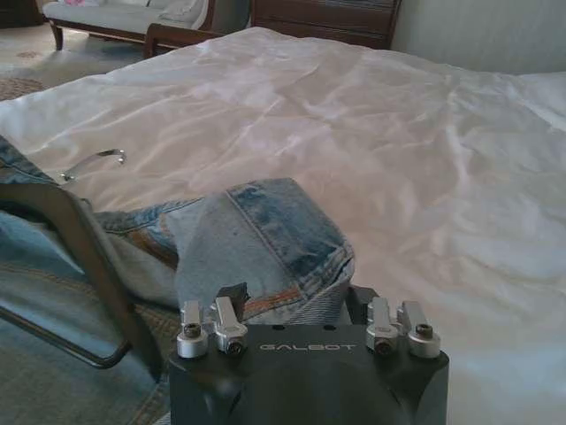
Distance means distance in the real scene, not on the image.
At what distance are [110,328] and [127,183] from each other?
0.24 metres

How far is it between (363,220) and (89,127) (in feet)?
1.56

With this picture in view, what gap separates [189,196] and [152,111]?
286 millimetres

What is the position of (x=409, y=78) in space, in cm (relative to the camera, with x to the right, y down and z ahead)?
(39.1, -41.2, 103.8)

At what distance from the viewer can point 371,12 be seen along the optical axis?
2471 millimetres

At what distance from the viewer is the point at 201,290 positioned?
0.26 metres

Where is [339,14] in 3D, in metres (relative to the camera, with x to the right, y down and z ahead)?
(0.443, -1.481, 2.539)

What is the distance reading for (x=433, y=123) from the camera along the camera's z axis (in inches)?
29.24

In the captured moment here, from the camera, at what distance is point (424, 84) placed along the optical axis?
3.294 ft

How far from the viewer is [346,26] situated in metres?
2.57

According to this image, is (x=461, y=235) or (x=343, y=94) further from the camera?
(x=343, y=94)

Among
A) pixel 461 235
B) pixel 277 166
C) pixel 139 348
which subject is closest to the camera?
pixel 139 348

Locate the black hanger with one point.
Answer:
(84, 257)

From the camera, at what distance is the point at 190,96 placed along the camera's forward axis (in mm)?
729

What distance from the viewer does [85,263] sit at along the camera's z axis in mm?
304

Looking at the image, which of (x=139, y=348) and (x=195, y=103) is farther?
(x=195, y=103)

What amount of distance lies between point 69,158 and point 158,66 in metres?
0.48

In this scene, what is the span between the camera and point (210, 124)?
625 mm
